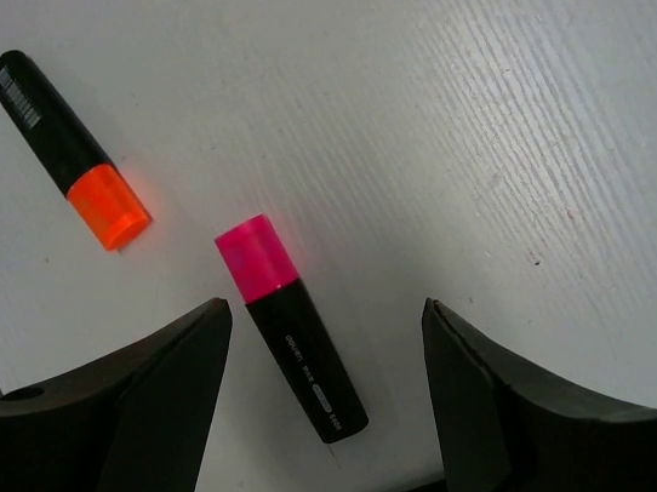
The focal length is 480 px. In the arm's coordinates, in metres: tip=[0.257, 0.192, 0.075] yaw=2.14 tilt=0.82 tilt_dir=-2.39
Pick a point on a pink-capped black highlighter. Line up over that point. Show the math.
Pink-capped black highlighter: at (292, 330)
Going straight down, the gripper lands at: (358, 283)
Offset right in the picture ≈ -0.026 m
Offset up in the picture ≈ -0.019 m
Picture right, in the arm's axes = (cos(yaw), sin(yaw)) = (cos(2.14), sin(2.14)) = (-0.539, 0.842)
Picture up, in the arm's axes = (-sin(yaw), cos(yaw)) = (-0.842, -0.539)
Move = offset right × picture right + offset up × picture up = -0.026 × (-0.539, 0.842) + (-0.019) × (-0.842, -0.539) = (0.030, -0.012) m
New position = tip + move = (0.257, 0.192) + (0.030, -0.012) = (0.287, 0.180) m
Distance to move = √(0.030² + (-0.012)²) = 0.032 m
Lined up already (within 0.02 m)? 0.032 ≥ 0.02, so no
